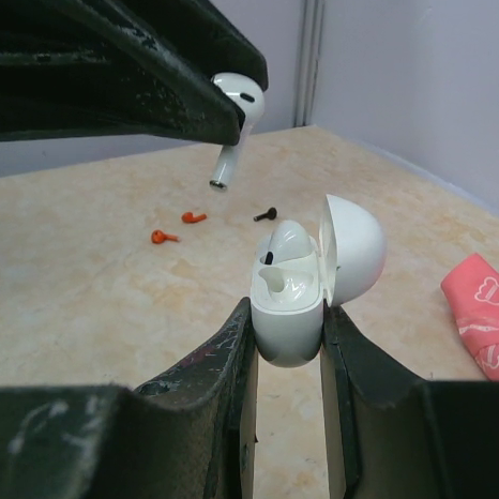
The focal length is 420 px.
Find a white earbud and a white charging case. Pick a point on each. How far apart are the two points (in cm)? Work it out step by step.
White earbud: pixel (239, 87), depth ≈ 11.5 cm
White charging case: pixel (334, 271), depth ≈ 10.7 cm
Gap across the image ≈ 5.6 cm
Depth gap = 11.5 − 10.7 = 0.8 cm
Distance = √(gap across the image² + depth gap²) = √(5.6² + 0.8²) = 5.7 cm
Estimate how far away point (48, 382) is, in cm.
33.1
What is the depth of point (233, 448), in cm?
8.2
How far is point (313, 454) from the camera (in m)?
0.305
